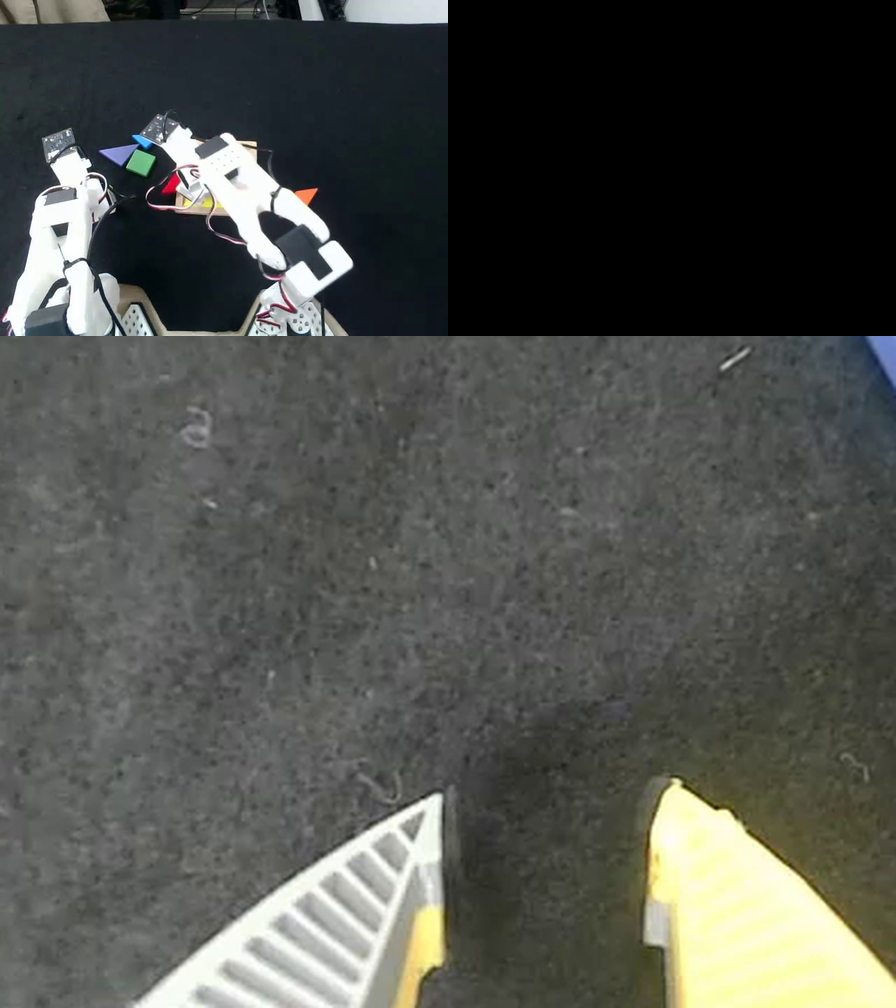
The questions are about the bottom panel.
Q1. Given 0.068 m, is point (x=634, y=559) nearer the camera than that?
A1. no

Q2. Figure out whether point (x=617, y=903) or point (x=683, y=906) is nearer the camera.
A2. The closer one is point (x=683, y=906).

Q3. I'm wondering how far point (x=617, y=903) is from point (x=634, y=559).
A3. roughly 0.044 m

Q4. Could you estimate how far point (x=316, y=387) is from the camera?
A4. The camera is 0.125 m from point (x=316, y=387).

